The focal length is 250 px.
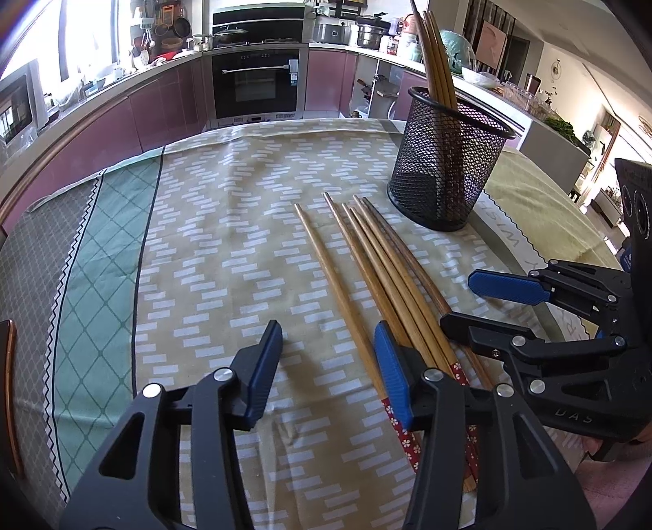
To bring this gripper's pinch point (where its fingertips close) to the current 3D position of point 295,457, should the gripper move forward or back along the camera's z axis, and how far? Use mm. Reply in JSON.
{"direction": "back", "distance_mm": 44}

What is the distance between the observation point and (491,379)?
114 millimetres

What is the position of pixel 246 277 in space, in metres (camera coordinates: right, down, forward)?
(-0.048, 0.008, 0.144)

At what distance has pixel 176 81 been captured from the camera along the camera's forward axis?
39.21 inches

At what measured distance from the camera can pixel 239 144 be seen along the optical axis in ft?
0.741

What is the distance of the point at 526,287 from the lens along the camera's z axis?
0.121 metres

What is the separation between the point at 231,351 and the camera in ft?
0.379

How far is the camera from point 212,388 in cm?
6.7

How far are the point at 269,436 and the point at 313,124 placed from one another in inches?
11.62

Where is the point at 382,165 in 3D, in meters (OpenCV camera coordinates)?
(0.057, -0.102, 0.242)

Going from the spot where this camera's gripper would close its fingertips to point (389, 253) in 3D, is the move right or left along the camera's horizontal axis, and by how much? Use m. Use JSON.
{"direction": "right", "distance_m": 0.041}

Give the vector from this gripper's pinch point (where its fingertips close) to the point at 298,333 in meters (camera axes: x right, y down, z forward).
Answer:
(-0.015, 0.002, -0.004)

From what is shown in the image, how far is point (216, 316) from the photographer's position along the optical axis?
126mm

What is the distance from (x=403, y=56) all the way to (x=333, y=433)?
1713 mm

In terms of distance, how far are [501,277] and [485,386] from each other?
0.070 meters

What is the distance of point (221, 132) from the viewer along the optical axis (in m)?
0.237

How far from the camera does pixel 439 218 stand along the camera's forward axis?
0.600 ft

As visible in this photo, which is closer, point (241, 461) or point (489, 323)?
point (241, 461)

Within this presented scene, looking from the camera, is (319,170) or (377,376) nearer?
(377,376)

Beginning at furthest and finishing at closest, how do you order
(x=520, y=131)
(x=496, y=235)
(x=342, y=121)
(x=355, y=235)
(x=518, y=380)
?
1. (x=520, y=131)
2. (x=342, y=121)
3. (x=496, y=235)
4. (x=355, y=235)
5. (x=518, y=380)

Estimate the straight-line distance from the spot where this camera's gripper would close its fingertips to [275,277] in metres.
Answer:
0.044

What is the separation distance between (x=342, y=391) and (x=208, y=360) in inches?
2.70

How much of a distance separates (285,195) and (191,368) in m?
0.143

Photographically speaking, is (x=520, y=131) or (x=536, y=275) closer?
(x=536, y=275)

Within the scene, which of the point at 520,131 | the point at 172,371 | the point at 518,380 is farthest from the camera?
the point at 520,131

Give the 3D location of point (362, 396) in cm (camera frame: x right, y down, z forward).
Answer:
(1.7, 6.4, 10.9)

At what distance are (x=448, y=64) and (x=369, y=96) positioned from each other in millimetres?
1688
